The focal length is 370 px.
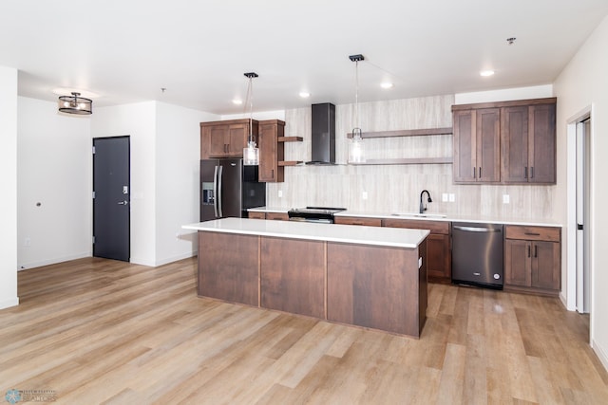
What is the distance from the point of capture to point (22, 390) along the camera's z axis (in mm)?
2371

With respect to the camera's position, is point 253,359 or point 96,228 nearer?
point 253,359

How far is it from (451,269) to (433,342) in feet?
6.13

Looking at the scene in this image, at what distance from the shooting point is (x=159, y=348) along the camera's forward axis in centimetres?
298

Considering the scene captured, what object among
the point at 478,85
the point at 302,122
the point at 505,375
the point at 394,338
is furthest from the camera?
the point at 302,122

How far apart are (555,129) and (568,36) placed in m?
1.56

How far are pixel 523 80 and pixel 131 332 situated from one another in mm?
5070

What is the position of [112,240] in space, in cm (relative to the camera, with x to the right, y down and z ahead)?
(-319, 63, 622)

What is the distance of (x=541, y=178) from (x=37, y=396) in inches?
206

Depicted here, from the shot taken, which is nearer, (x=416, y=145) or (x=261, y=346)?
(x=261, y=346)

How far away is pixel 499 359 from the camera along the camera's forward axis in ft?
9.09

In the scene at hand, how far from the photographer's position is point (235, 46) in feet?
11.2

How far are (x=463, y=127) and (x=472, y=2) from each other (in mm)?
2516

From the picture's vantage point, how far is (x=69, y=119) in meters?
6.11

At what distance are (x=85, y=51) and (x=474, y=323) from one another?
448cm

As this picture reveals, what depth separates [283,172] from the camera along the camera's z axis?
21.0 ft

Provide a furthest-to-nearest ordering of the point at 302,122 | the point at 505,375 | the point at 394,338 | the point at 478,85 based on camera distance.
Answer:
the point at 302,122, the point at 478,85, the point at 394,338, the point at 505,375

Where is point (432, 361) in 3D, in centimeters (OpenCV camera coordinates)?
(94, 117, 274)

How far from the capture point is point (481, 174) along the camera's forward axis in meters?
4.81

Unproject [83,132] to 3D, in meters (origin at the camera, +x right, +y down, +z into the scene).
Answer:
(-3.73, -1.19, 6.32)

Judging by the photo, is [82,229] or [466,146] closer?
[466,146]

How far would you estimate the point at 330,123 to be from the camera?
5785 millimetres

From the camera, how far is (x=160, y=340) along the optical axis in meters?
3.12
